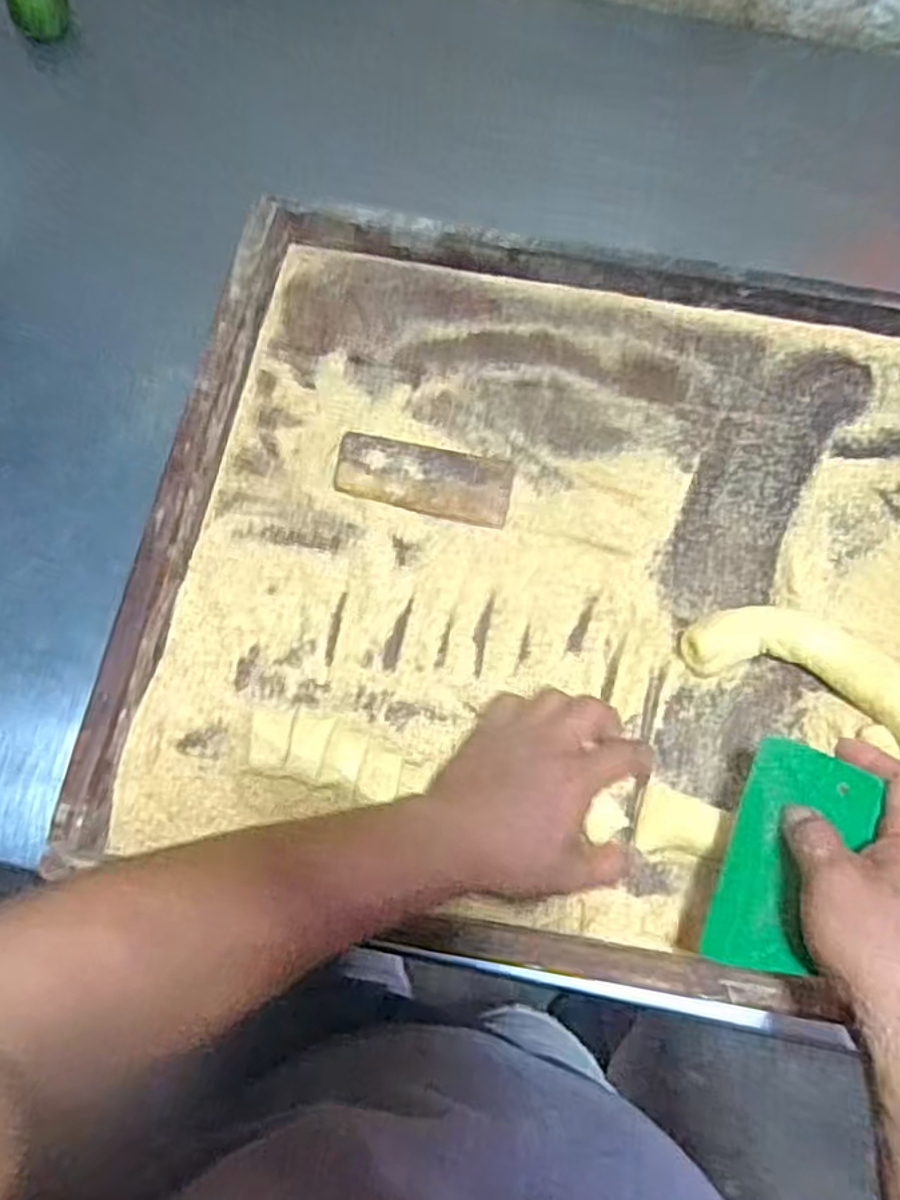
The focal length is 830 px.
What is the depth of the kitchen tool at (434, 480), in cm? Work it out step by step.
Edges: (336, 461), (511, 497)
True size across the line of sight ~ 13.1 cm
Apparent size = sqrt((511 - 336)**2 + (497 - 461)**2) = 179 px
Depth = focal length * true size / apparent size = 830 * 13.1 / 179 = 60.7 cm
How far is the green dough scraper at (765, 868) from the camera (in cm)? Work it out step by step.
Edges: (828, 754), (756, 971)
True size across the line of sight ~ 12.6 cm
Apparent size = sqrt((828 - 756)**2 + (971 - 754)**2) = 229 px
Depth = focal length * true size / apparent size = 830 * 12.6 / 229 = 45.7 cm
